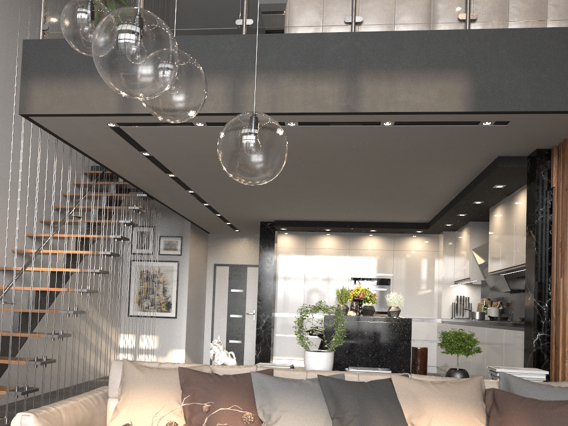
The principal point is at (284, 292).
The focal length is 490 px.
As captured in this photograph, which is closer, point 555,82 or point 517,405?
point 517,405

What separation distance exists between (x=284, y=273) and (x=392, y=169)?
3.70 meters

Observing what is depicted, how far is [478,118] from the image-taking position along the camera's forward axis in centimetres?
358

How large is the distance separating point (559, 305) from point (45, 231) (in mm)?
5798

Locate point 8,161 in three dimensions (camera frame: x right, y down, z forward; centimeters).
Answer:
(-309, -146, 546)

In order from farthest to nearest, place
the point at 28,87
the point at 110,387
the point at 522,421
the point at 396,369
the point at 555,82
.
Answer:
the point at 396,369 > the point at 28,87 > the point at 555,82 > the point at 110,387 > the point at 522,421

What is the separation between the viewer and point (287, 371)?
3.10 m

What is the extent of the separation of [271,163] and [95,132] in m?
3.18

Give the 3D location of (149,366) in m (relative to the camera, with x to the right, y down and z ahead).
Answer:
(-0.88, 0.49, 3.18)

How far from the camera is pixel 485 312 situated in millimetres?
6509

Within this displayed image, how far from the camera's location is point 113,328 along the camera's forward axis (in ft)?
26.9

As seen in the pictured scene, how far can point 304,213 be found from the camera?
7294mm

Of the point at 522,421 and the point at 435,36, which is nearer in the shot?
the point at 522,421

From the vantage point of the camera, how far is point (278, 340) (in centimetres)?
828

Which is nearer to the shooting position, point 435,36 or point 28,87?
point 435,36

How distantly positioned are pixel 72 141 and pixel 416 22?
3083mm

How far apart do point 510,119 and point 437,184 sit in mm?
1833

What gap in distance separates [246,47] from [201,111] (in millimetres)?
579

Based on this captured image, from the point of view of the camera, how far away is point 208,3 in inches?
148

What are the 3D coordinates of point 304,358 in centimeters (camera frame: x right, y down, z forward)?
(15, 47, 341)

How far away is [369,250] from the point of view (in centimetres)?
818

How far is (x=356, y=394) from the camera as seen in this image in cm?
272

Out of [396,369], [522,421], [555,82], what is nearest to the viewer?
[522,421]
